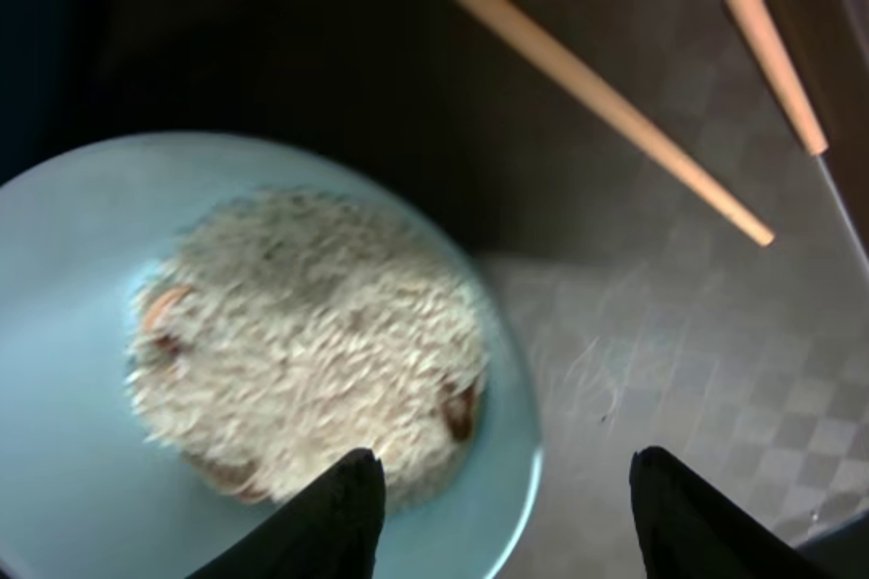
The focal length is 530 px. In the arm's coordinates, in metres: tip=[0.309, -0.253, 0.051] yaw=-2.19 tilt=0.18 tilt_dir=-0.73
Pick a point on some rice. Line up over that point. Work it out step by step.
Rice: at (308, 346)
Spot straight below the gripper: (496, 385)
Offset right in the image ≈ -0.048 m
Offset up in the image ≈ 0.007 m
Image right, in the arm's axes = (cos(yaw), sin(yaw)) = (cos(-2.19), sin(-2.19)) = (-0.580, -0.814)
Image up, in the arm's axes = (-sin(yaw), cos(yaw)) = (0.814, -0.580)
Move = offset right × image right + offset up × image up = -0.048 × (-0.580, -0.814) + 0.007 × (0.814, -0.580) = (0.034, 0.035) m
Target = tip + move = (0.309, -0.253) + (0.034, 0.035) = (0.343, -0.218) m
Length of the move = √(0.034² + 0.035²) = 0.049 m
Lined up before the move (within 0.02 m)? 0.049 ≥ 0.02, so no
